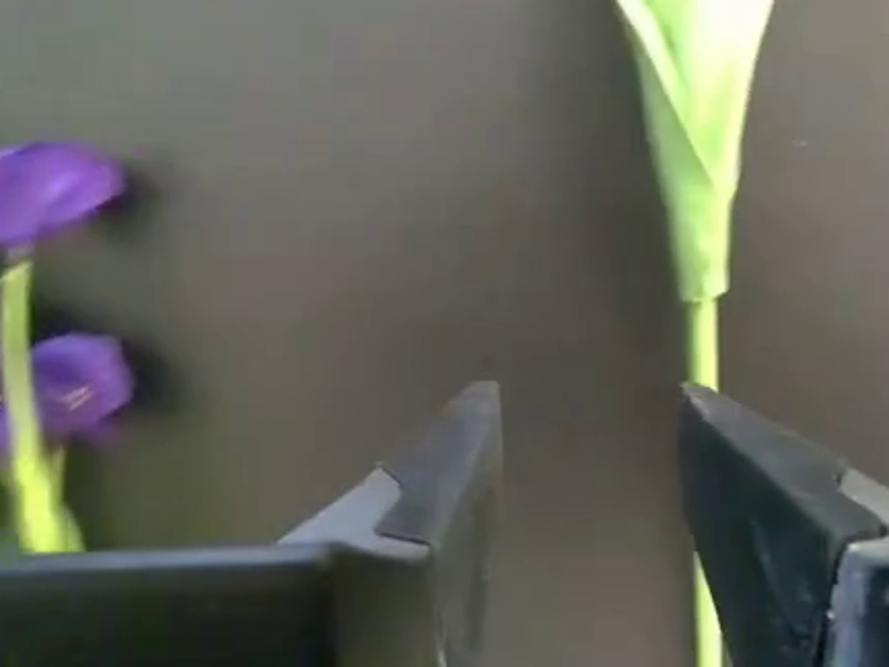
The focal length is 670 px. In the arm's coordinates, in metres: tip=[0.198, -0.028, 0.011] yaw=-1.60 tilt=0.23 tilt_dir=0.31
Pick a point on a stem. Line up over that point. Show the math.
Stem: at (700, 309)
Spot straight below the gripper: (603, 372)
Gap right in the picture ≈ 0.018 m
Gap up in the picture ≈ 0.013 m
Picture right, in the arm's axes = (cos(yaw), sin(yaw)) = (cos(-1.60), sin(-1.60)) = (-0.029, -1.000)
Picture up, in the arm's axes = (-sin(yaw), cos(yaw)) = (1.000, -0.029)
Move = gap right × picture right + gap up × picture up = 0.018 × (-0.029, -1.000) + 0.013 × (1.000, -0.029) = (0.012, -0.018) m
Goal = tip + move = (0.198, -0.028) + (0.012, -0.018) = (0.210, -0.046) m
Length of the move = √(0.012² + (-0.018)²) = 0.022 m
Lined up to begin with (within 0.02 m)? 0.022 ≥ 0.02, so no
